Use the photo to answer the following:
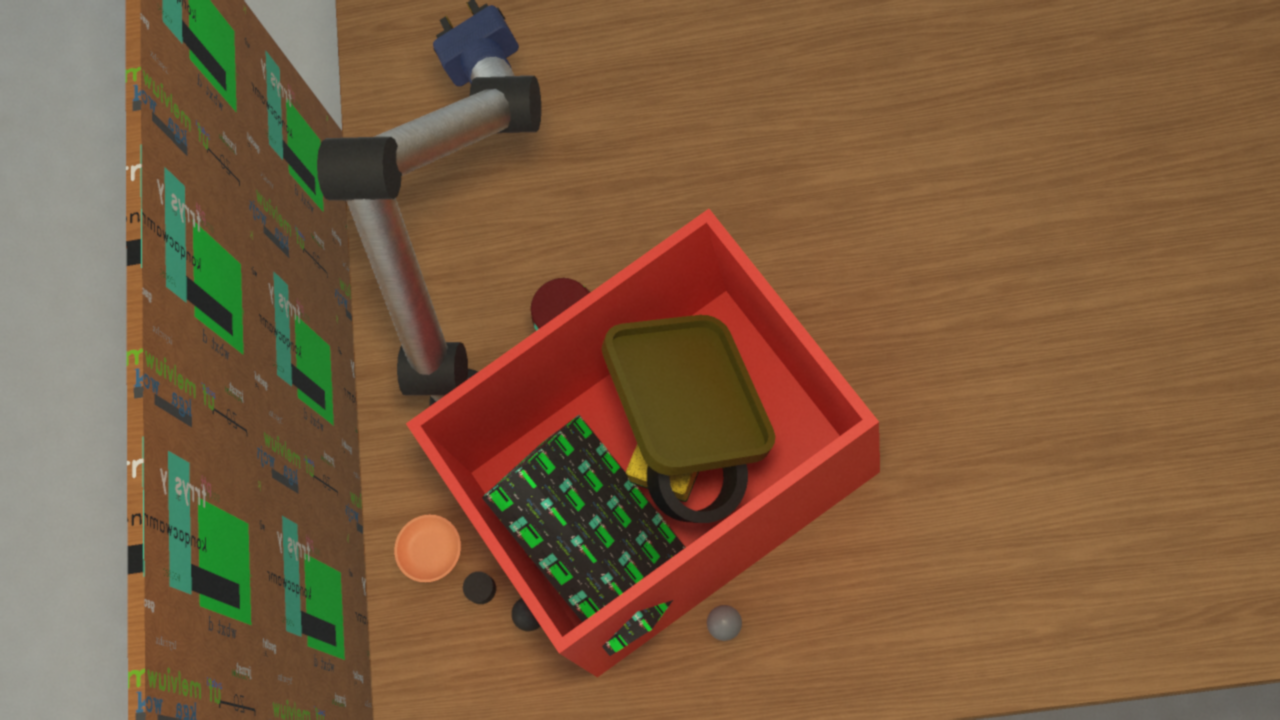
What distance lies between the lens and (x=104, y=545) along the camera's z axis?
285.5 centimetres

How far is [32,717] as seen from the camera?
277.8cm

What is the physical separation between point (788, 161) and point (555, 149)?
297 millimetres

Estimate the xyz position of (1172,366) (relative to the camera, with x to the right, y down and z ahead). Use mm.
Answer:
(609, 7, 1803)

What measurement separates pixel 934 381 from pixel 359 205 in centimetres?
70.9

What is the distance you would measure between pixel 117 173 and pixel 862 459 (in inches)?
76.01

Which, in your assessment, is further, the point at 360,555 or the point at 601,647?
the point at 360,555

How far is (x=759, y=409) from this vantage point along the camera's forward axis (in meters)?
1.707

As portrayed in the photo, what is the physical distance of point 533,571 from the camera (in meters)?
1.785

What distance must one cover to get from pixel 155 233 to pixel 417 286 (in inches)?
18.82

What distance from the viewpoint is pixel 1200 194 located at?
6.098ft

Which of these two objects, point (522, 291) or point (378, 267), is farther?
point (522, 291)

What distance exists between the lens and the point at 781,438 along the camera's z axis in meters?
1.843

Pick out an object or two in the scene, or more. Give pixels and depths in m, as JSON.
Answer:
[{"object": "tray", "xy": [687, 394], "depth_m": 1.709}, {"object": "bowl", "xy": [427, 548], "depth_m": 1.866}]

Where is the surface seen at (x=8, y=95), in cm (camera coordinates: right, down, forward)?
(-127.3, -53.3, 318.0)

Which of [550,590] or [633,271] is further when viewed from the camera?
[550,590]

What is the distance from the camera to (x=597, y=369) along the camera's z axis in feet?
6.109

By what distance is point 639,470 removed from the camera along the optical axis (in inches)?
68.32
